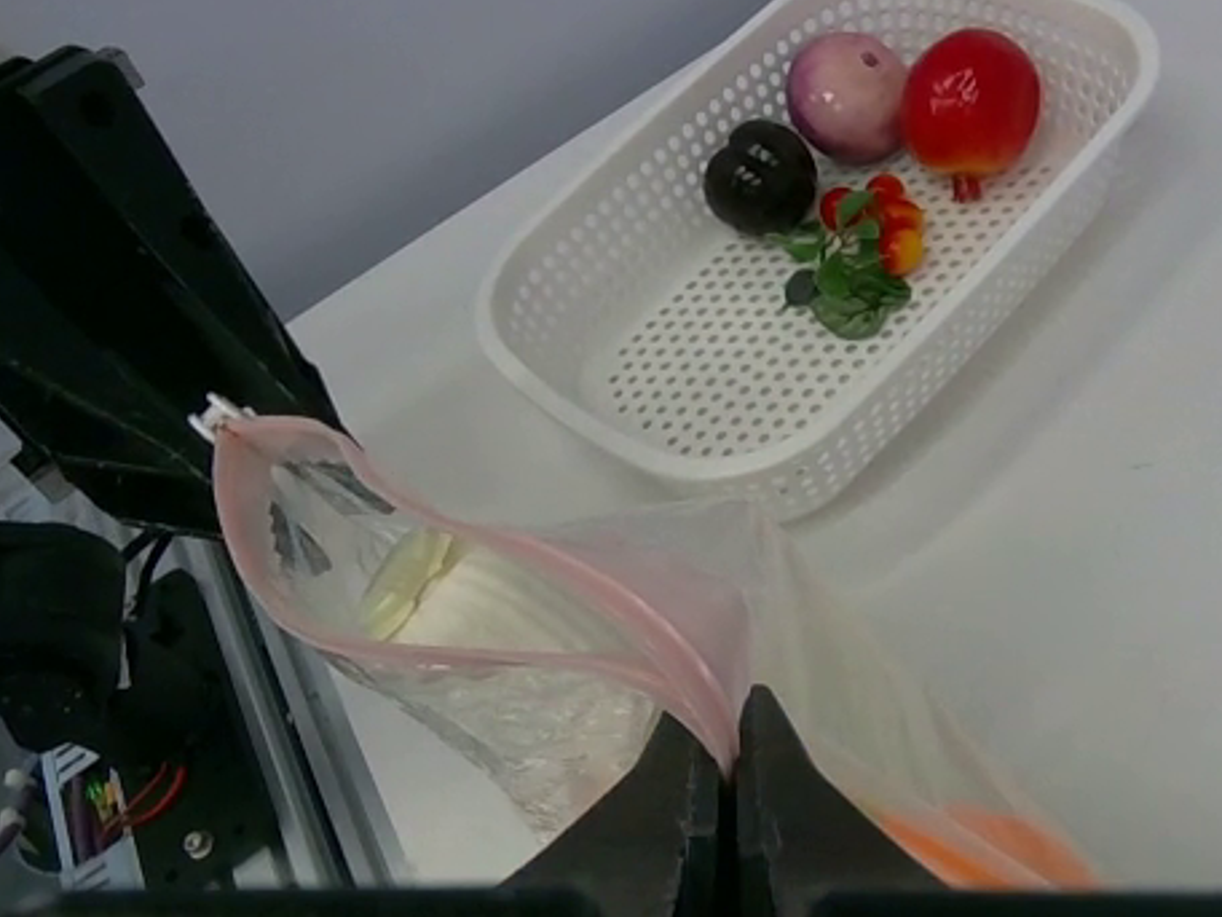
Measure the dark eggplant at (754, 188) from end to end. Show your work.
True span ≈ 6.5 cm
Edge pixels: (722, 221), (803, 139)
Span in pixels = sqrt((803 - 722)^2 + (221 - 139)^2) = 115 px
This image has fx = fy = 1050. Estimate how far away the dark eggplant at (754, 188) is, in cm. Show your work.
Depth = focal length * true span / span in pixels = 1050 * 6.5 / 115 = 59.3 cm
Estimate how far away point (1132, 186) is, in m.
0.58
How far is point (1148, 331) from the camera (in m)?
0.54
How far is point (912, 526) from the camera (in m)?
0.52
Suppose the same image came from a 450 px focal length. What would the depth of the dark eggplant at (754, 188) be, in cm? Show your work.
Depth = focal length * true span / span in pixels = 450 * 6.5 / 115 = 25.4 cm
